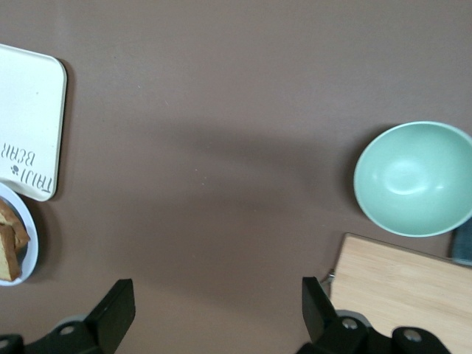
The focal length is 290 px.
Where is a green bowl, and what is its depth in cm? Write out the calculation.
Location: (414, 172)
Edges: (413, 122), (413, 236)
Apparent size = 236 - 122 = 114 px
Physical size ≈ 13.4 cm
Depth = focal length · physical size / apparent size = 290 · 13.4 / 114 = 34.1 cm
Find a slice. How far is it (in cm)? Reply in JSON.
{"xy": [5, 237], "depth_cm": 50.6}
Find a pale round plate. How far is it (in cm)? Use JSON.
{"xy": [28, 254], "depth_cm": 54.5}
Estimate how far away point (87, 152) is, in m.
0.51
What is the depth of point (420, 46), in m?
0.35
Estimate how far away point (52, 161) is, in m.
0.53
